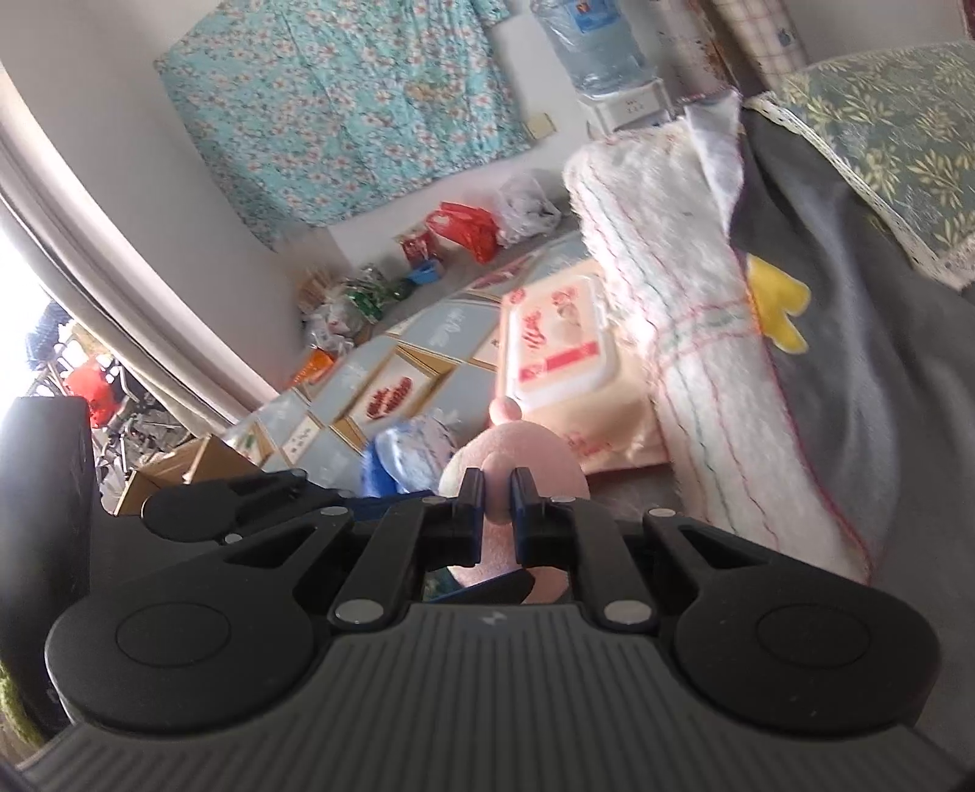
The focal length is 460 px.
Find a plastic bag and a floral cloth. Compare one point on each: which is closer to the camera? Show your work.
Plastic bag: pixel (468, 226), depth ≈ 162.2 cm
Floral cloth: pixel (320, 111), depth ≈ 143.1 cm
Comparison: 143.1 < 162.2
Closer to the camera: floral cloth
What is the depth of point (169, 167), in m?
1.39
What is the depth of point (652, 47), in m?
1.12
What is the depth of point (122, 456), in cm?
149.8
